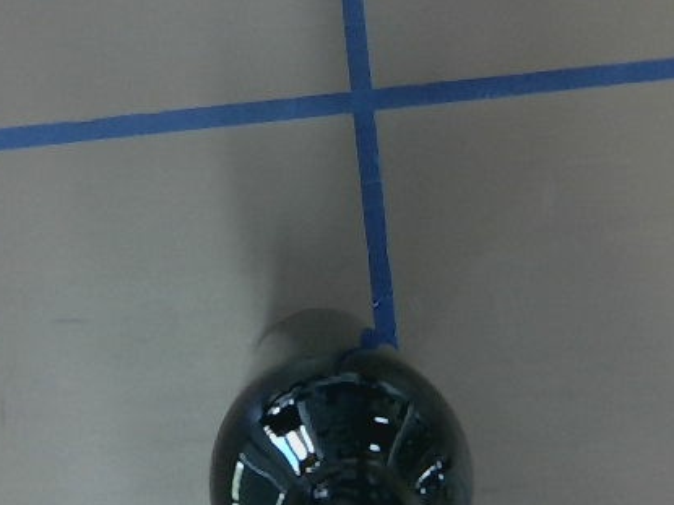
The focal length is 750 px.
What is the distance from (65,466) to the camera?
34.5 cm

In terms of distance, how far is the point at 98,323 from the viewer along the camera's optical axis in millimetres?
344

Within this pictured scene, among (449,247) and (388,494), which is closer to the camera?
(388,494)

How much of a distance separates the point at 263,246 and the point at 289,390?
0.159m

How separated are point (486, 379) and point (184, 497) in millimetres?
154

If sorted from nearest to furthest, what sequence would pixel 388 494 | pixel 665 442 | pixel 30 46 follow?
pixel 388 494 < pixel 30 46 < pixel 665 442

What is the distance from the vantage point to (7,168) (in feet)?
1.113

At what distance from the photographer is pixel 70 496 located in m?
0.345

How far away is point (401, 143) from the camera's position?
35.1 cm

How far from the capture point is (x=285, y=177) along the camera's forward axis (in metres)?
0.348

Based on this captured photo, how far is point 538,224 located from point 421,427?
187 mm

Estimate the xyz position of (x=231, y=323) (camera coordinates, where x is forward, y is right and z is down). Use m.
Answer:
(0.348, -0.049, 0.033)

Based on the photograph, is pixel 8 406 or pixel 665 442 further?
pixel 665 442

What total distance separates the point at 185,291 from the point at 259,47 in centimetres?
11.6

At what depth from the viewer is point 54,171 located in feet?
1.118

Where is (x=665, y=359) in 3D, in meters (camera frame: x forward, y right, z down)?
(0.363, 0.158, 0.052)

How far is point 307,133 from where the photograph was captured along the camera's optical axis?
34.8 cm

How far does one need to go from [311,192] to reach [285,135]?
0.094ft

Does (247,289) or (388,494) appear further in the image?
(247,289)

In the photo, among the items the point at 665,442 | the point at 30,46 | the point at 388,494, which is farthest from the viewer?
the point at 665,442

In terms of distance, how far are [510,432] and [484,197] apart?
113 mm

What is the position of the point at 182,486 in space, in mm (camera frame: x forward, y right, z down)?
(349, -73, 110)

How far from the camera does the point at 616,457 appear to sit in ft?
1.190
